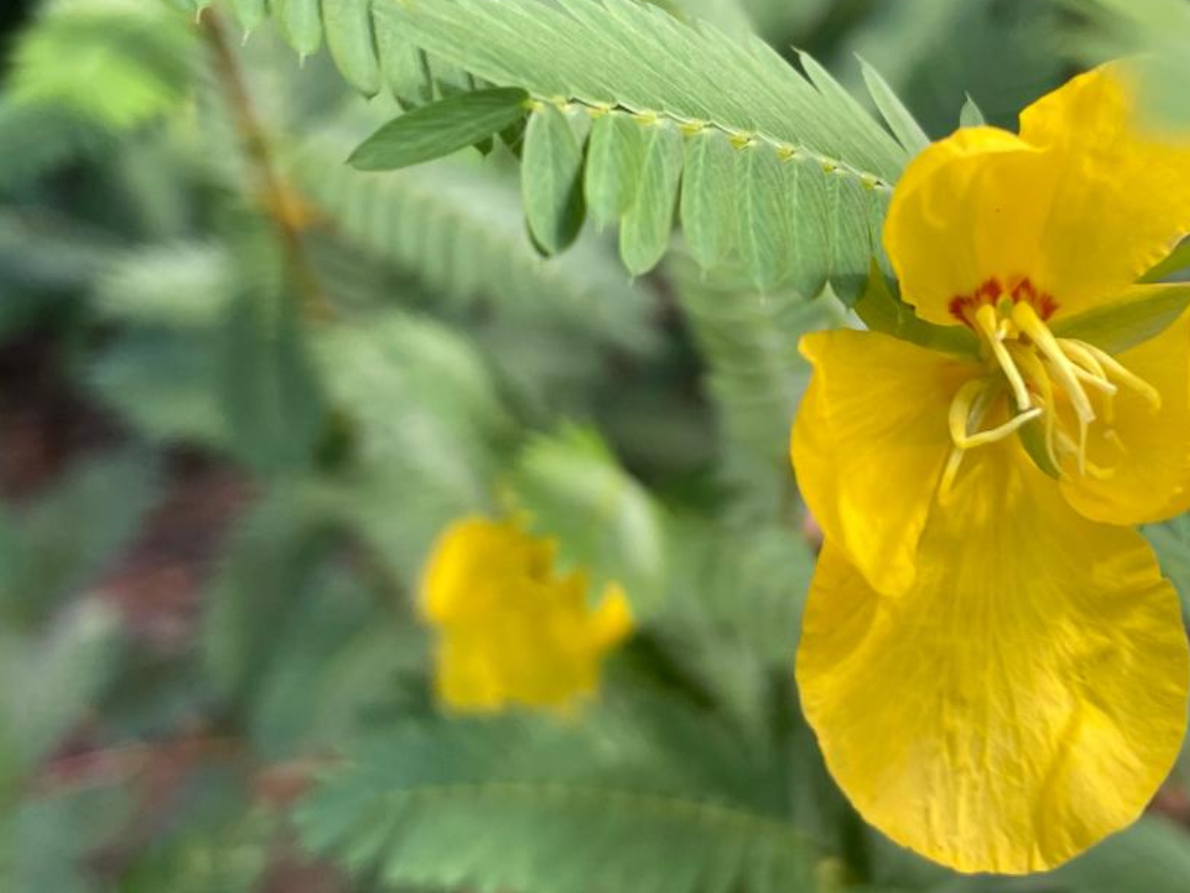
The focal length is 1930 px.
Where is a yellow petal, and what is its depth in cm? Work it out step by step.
Pixel: (998, 678)
Edge pixels: (890, 836), (1104, 525)
Size in the image = sqrt((1104 - 890)**2 + (836 - 525)**2) = 378 px
Real size ~ 1.6 cm
Distance = focal length * real size / size in the image = 1930 * 1.6 / 378 = 8.2 cm
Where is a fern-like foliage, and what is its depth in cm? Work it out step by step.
Pixel: (544, 820)
Edge pixels: (315, 794), (817, 855)
Size in the image = sqrt((817 - 315)**2 + (855 - 794)**2) = 506 px
Real size ~ 3.3 cm
Distance = focal length * real size / size in the image = 1930 * 3.3 / 506 = 12.6 cm
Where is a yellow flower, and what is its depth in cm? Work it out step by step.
Pixel: (1020, 489)
Edge pixels: (956, 864), (1091, 72)
Size in the image = sqrt((1091 - 956)**2 + (864 - 72)**2) = 803 px
Real size ~ 3.3 cm
Distance = focal length * real size / size in the image = 1930 * 3.3 / 803 = 7.9 cm
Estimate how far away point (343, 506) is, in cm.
17.8
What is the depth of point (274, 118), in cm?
15.5
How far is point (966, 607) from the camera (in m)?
0.08
